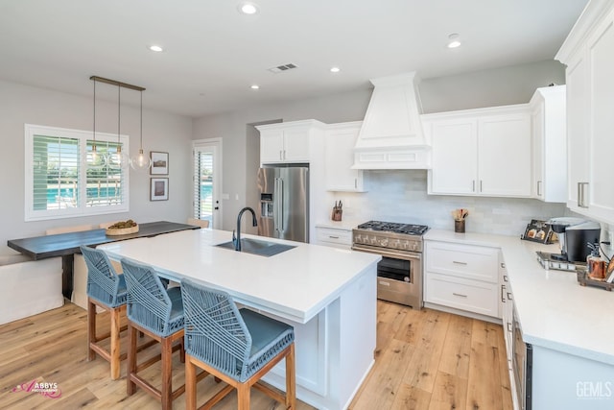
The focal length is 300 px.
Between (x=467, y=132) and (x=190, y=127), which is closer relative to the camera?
(x=467, y=132)

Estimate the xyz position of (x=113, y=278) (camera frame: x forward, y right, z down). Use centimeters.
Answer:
(219, -139, 53)

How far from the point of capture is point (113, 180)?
5.31 meters

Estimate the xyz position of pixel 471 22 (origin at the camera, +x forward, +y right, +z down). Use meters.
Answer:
(2.51, 1.36, -1.51)

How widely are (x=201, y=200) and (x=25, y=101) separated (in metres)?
3.03

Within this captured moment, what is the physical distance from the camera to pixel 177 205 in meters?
6.27

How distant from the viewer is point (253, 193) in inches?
228

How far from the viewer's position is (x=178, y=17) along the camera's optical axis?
2.48 m

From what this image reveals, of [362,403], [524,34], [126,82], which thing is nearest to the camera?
[362,403]

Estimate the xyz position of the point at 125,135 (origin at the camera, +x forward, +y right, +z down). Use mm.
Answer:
(5383, -3224, -1225)

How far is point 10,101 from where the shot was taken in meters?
4.14

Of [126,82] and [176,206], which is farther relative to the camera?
[176,206]

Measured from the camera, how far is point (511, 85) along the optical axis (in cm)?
344

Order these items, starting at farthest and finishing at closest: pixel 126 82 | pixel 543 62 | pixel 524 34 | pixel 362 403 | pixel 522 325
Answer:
1. pixel 126 82
2. pixel 543 62
3. pixel 524 34
4. pixel 362 403
5. pixel 522 325

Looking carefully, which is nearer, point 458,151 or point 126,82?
point 458,151

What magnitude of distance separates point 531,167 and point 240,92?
382 cm

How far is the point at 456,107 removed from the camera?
3740mm

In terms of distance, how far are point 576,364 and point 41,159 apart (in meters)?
6.10

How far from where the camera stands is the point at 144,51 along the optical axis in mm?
3109

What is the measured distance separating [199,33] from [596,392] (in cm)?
345

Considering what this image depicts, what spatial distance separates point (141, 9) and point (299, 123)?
2.23 metres

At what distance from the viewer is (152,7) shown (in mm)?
2334

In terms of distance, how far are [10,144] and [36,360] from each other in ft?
10.7
